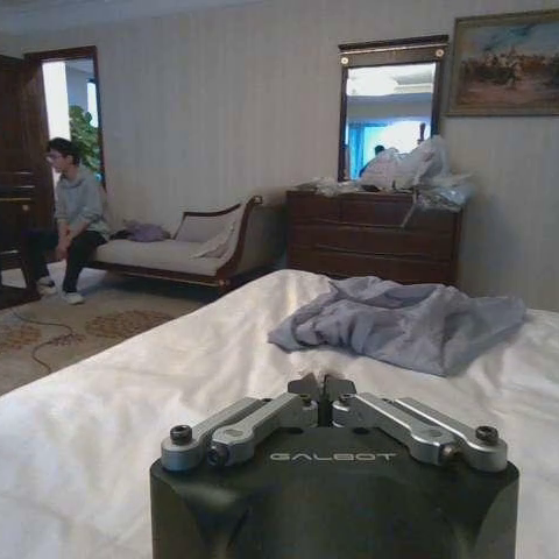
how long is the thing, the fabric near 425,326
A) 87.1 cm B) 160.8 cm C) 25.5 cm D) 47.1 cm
D
